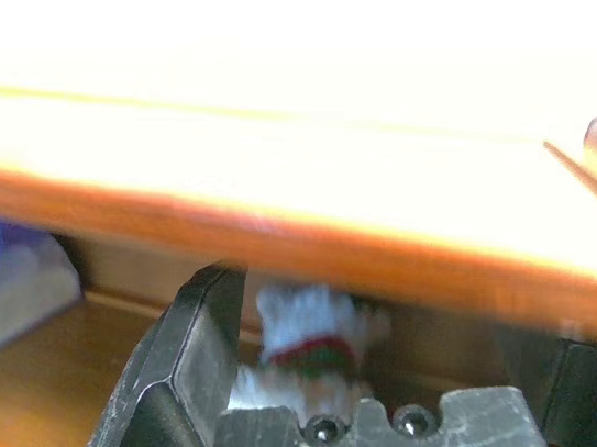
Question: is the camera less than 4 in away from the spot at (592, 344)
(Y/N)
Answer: Y.

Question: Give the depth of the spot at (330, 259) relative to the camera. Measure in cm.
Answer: 7.1 cm.

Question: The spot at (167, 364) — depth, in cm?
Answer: 7.0 cm.

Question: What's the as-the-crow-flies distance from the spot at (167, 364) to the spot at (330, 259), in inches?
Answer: 1.2 in.

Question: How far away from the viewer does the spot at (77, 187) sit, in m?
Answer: 0.078 m.

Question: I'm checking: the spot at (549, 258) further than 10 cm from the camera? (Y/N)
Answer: N.

